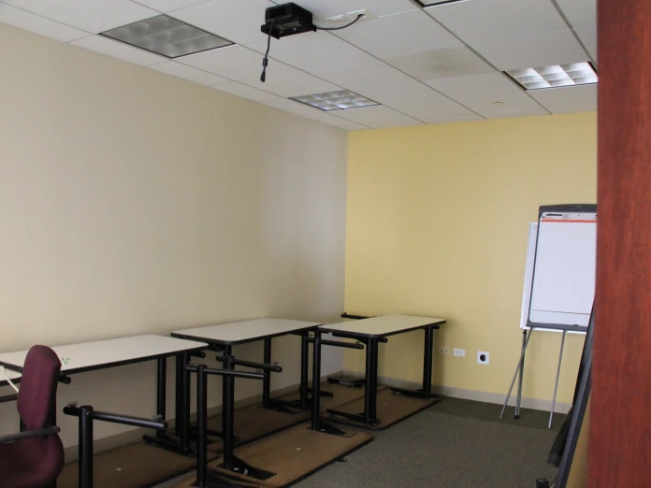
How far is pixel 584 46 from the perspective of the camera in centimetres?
336

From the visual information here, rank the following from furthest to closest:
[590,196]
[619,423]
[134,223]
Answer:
[590,196], [134,223], [619,423]

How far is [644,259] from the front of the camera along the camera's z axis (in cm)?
120

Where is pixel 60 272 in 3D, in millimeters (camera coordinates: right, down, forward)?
(-1643, 177, 3669)

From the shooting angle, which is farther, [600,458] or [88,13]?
[88,13]

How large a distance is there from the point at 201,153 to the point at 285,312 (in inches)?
67.5

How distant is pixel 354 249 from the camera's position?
626 centimetres

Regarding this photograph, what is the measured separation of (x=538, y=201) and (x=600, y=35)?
163 inches

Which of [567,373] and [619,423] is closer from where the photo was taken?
[619,423]

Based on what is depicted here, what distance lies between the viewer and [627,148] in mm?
1226

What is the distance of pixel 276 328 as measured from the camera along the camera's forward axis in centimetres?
455

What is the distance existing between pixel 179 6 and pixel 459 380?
4.14 metres

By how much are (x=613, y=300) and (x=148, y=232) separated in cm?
351

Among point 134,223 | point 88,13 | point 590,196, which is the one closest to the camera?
point 88,13

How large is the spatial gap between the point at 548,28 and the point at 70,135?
2.89m

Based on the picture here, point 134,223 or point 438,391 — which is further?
point 438,391

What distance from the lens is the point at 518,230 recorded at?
5290 millimetres

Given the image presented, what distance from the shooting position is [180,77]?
434cm

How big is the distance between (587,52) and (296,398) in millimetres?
3699

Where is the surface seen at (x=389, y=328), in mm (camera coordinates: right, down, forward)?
(536, 707, 4875)

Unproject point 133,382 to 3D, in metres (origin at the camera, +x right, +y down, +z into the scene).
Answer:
(-1.33, 0.96, 4.09)

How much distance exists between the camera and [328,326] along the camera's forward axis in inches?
188

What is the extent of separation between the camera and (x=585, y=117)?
500cm
